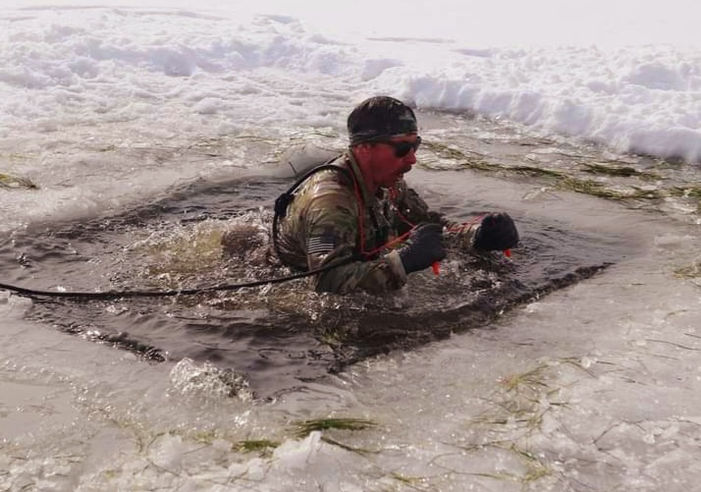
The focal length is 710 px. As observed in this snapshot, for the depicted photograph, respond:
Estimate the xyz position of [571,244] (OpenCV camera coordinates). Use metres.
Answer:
(1.67, -0.01, 5.37)

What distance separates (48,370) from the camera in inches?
141

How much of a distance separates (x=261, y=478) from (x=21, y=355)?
1.77 m

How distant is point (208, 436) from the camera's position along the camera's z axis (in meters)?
2.99

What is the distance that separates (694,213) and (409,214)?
94.2 inches

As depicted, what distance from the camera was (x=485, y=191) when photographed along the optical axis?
654 cm

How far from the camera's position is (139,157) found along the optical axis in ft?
24.1

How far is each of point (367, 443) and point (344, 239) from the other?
1.46 m

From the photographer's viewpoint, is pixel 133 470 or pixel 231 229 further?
pixel 231 229

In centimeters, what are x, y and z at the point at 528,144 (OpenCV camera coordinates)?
(197, -112, 785)

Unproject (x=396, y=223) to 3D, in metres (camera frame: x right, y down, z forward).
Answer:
(0.33, -0.16, 5.12)

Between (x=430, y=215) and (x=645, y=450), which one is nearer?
(x=645, y=450)

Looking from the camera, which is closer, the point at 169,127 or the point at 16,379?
the point at 16,379

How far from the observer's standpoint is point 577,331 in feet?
12.9

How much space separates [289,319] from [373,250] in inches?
28.3

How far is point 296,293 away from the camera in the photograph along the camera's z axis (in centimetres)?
448

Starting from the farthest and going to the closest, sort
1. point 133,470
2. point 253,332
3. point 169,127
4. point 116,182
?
point 169,127 → point 116,182 → point 253,332 → point 133,470

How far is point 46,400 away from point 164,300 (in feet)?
4.17

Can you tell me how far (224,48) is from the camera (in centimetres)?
1251

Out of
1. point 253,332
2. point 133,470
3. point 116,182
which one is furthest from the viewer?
point 116,182

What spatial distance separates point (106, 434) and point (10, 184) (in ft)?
13.5

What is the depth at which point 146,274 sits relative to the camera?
193 inches

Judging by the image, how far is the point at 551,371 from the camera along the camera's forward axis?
3461 mm
